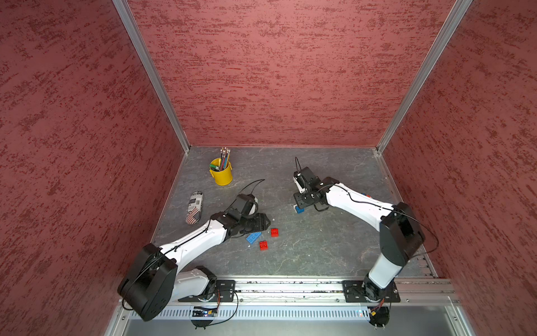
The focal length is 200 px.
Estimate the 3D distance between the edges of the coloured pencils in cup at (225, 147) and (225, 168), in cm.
10.9
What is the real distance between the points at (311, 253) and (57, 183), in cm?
84.6
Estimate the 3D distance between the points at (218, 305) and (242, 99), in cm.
87.4
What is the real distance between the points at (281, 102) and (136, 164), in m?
0.70
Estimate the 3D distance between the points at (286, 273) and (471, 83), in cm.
95.5
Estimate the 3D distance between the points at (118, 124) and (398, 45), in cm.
112.2
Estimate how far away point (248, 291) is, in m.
0.77
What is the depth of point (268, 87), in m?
0.96
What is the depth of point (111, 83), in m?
0.69
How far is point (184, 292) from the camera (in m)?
0.55
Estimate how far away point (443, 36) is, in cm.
77.9
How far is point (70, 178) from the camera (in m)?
0.56
